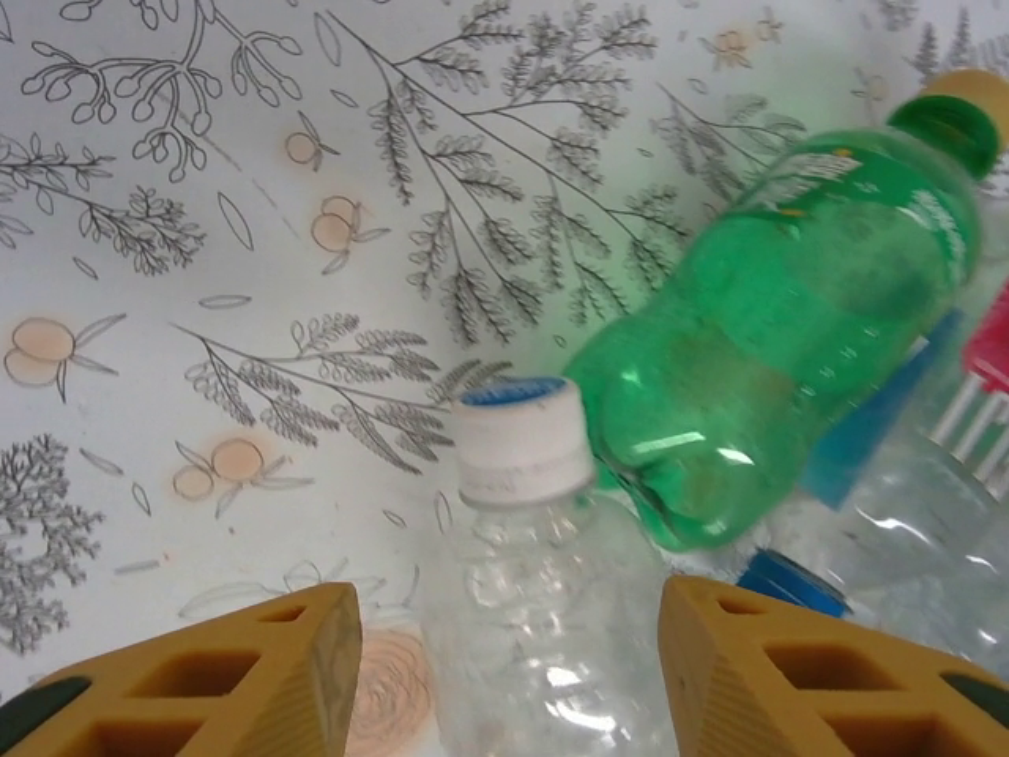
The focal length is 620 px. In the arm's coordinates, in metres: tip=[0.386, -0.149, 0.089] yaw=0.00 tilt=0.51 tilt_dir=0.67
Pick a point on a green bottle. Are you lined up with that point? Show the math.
Green bottle: pixel (790, 347)
Spot straight below the gripper: (391, 475)
Gap right in the image ≈ 0.082 m
Gap up in the image ≈ 0.033 m
Image right, in the arm's axes = (cos(yaw), sin(yaw)) = (cos(0.00), sin(0.00)) = (1.000, 0.000)
Image up, in the arm's axes = (-sin(yaw), cos(yaw)) = (0.000, 1.000)
Move = gap right · image right + gap up · image up = 0.082 · (1.000, 0.000) + 0.033 · (0.000, 1.000) = (0.082, 0.033) m
New position = tip + move = (0.386, -0.149) + (0.082, 0.033) = (0.468, -0.116) m
Length of the move = √(0.082² + 0.033²) = 0.088 m
Lined up (within 0.02 m)? 0.088 ≥ 0.02, so no
